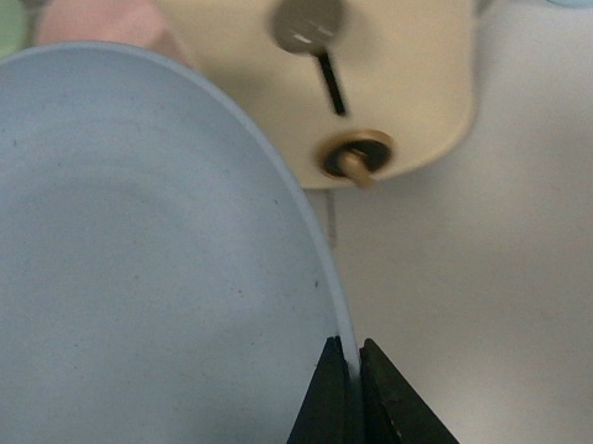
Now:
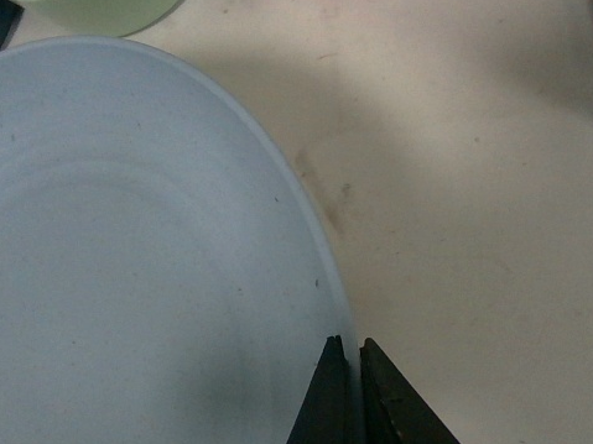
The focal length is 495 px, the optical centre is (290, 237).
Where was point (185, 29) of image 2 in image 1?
hidden
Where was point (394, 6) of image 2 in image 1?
hidden
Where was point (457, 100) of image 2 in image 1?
hidden
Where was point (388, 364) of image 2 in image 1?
on the gripper
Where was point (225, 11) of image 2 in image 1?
hidden
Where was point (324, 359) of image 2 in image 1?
on the gripper
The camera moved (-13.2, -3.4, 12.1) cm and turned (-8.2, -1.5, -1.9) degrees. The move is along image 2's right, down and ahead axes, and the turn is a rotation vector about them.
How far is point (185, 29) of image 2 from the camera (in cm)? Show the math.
Match in image 1: hidden, so can't triangulate
Depth ≈ 24.1 cm
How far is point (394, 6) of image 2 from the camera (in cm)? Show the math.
Match in image 1: hidden, so can't triangulate
Depth ≈ 21.1 cm
